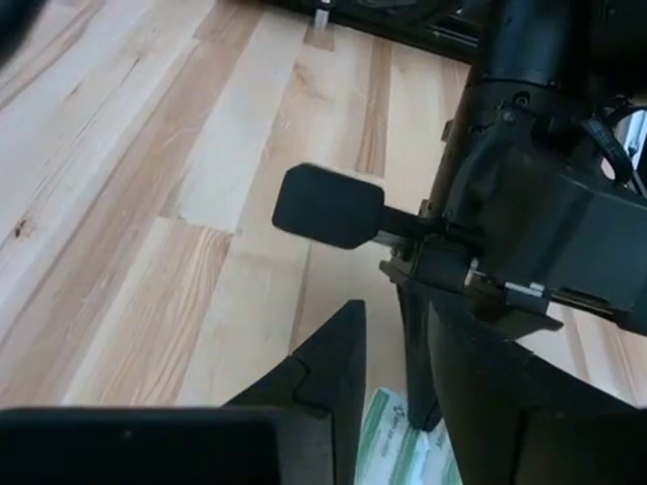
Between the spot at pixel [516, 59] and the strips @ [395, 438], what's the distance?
0.175m
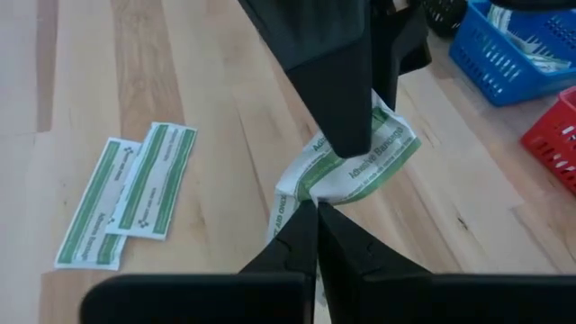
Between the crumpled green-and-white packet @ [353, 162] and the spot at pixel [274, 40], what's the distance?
0.053m
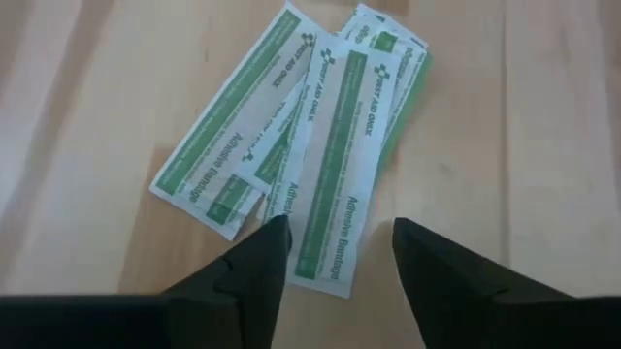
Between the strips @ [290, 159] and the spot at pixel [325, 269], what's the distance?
0.042m
